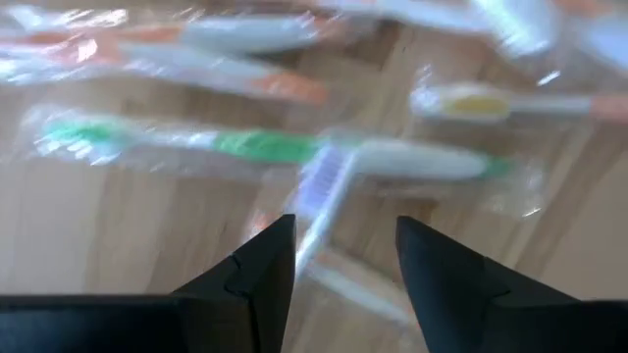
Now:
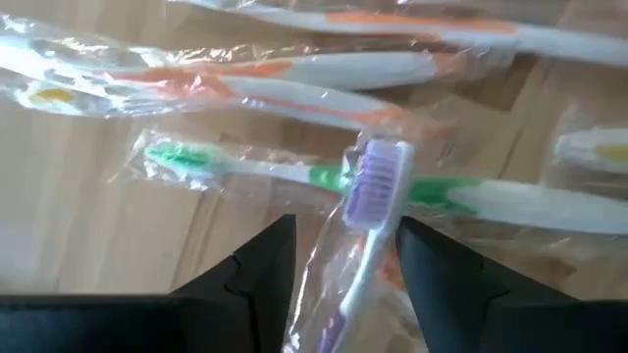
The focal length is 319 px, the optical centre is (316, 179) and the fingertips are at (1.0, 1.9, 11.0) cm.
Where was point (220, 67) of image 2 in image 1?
[112, 30]
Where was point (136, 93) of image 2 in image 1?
[22, 58]
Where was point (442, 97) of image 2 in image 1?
[324, 60]
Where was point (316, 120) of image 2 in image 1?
[215, 85]
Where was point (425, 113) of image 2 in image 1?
[311, 74]
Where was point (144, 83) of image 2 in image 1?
[30, 47]
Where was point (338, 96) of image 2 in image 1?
[234, 61]
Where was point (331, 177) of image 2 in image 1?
[234, 144]
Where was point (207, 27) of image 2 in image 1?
out of view
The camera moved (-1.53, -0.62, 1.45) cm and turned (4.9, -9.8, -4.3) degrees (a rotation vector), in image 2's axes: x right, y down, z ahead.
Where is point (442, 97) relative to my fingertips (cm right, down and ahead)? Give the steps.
In image 1: (324, 60)
Lens distortion: small
Corrected for the turn = (324, 60) rotated by (-4.9, 9.8, 4.3) degrees = (386, 91)
Disparity in x = 386 - 442 = -56 px
Pixels from centre = 386 - 316 = 70 px
Depth = (focal length * move right - pixels from centre * move ahead) / disparity = (319 * (-1.53) - 70 * 1.45) / (-56) = (-488.07 - 101.5) / (-56) = -589.57 / (-56) = 10.5 cm
Right of the camera = (x - centre x) * depth / focal length = (442 - 316) * 10.5 / 319 = 4.1 cm
Down from the camera = (y - centre y) * depth / focal length = (97 - 179) * 10.5 / 319 = -2.7 cm
From the fingertips = (right, down, depth) - fingertips = (4.1, -2.7, 10.5) - (1.0, 1.9, 11.0) = (3.1, -4.6, -0.5) cm
Would the fingertips close on that exact spot? no
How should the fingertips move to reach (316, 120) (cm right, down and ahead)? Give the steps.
In image 1: (215, 85)
Lens distortion: small
Corrected for the turn = (215, 85) rotated by (-4.9, 9.8, 4.3) degrees = (280, 112)
Disparity in x = 280 - 316 = -36 px
Pixels from centre = 280 - 316 = -36 px
Depth = (focal length * move right - pixels from centre * move ahead) / disparity = (319 * (-1.53) - (-36) * 1.45) / (-36) = (-488.07 - (-52.2)) / (-36) = -435.87 / (-36) = 12.1 cm
Right of the camera = (x - centre x) * depth / focal length = (316 - 316) * 12.1 / 319 = 0.0 cm
Down from the camera = (y - centre y) * depth / focal length = (120 - 179) * 12.1 / 319 = -2.2 cm
From the fingertips = (right, down, depth) - fingertips = (0.0, -2.2, 12.1) - (1.0, 1.9, 11.0) = (-1.0, -4.1, 1.1) cm
Would the fingertips close on that exact spot? no
